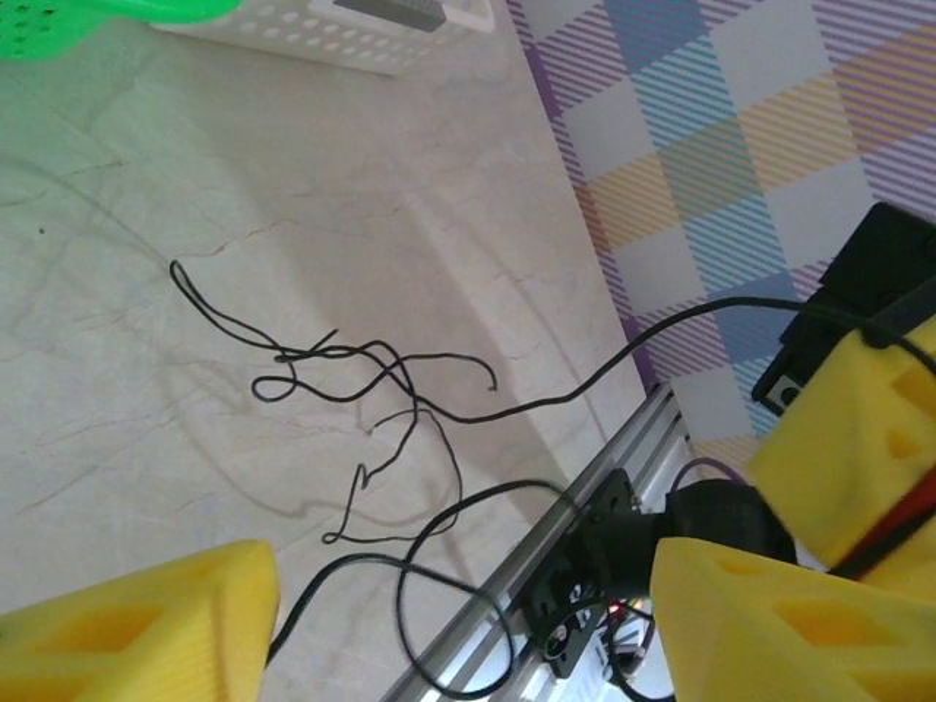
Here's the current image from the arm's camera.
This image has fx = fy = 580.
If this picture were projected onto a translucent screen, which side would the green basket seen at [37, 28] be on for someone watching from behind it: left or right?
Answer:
Right
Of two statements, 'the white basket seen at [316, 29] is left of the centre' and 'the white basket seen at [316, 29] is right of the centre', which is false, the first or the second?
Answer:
The second
